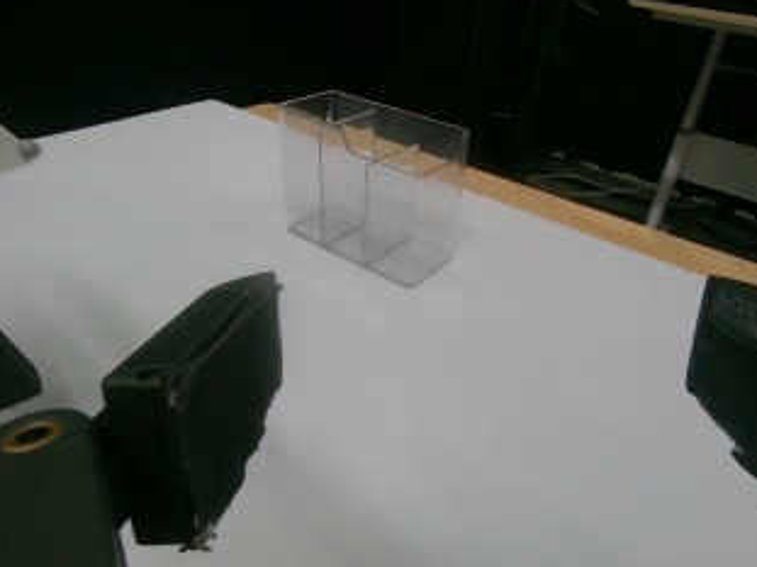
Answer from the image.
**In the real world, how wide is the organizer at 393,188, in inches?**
roughly 5.2 in

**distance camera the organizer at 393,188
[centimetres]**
34.1 cm or so.

